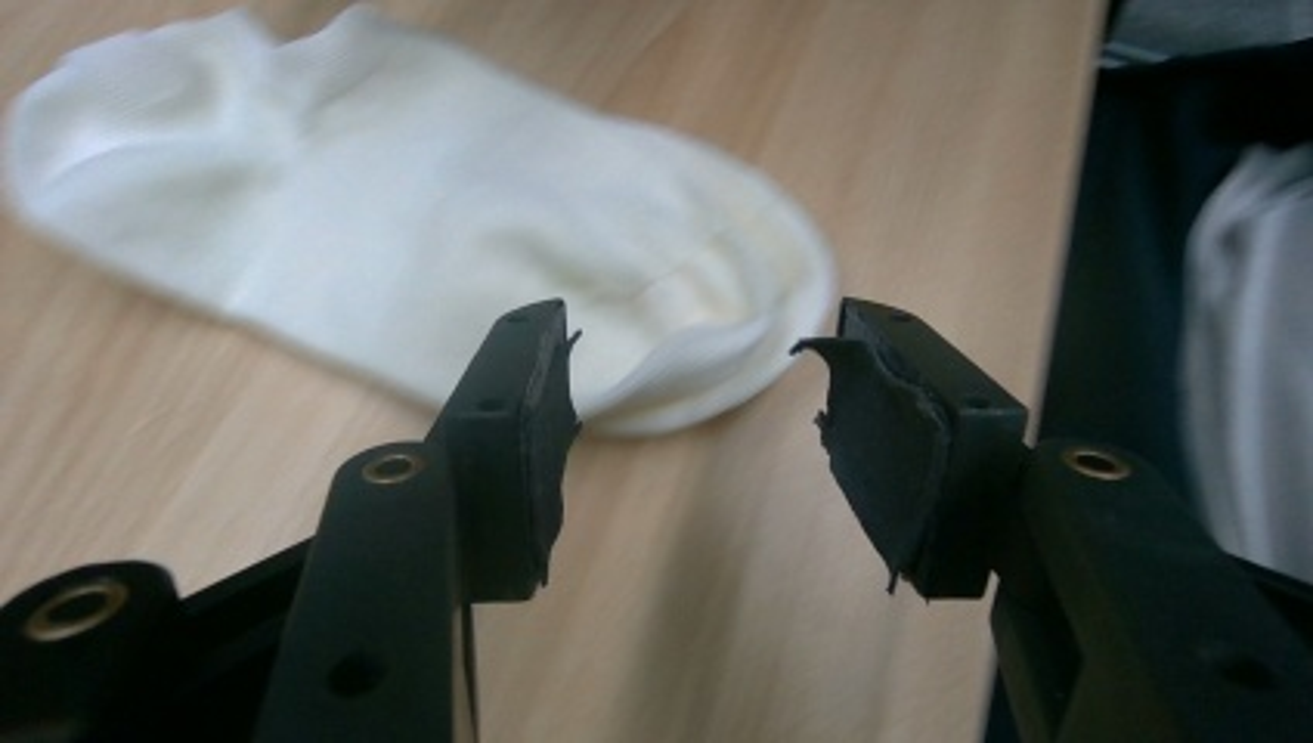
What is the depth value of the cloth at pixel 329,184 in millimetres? 179 millimetres
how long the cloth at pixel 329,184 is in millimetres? 207 millimetres
